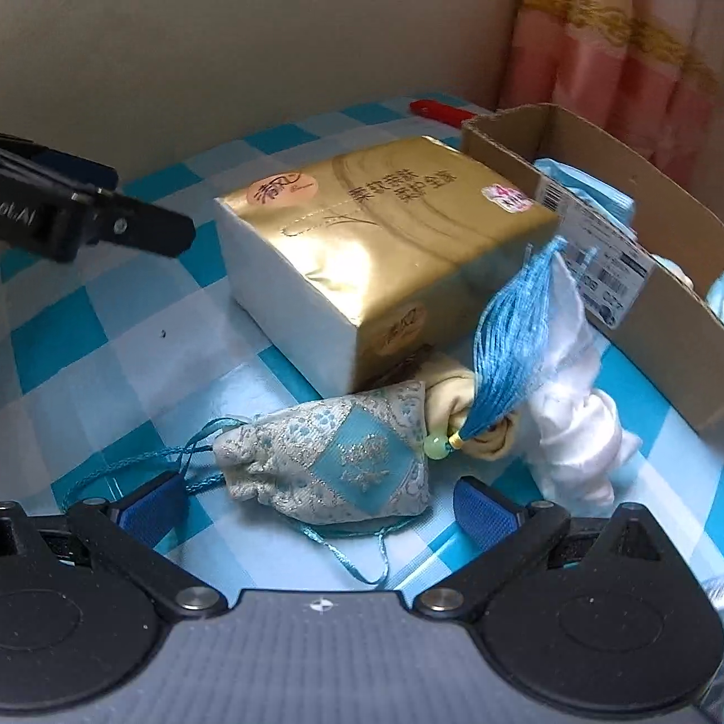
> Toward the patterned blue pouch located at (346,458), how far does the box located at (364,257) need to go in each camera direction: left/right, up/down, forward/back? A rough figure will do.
Left: 0 in / down: 3 in / back: 0 in
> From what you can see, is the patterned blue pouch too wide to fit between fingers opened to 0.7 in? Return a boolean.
True
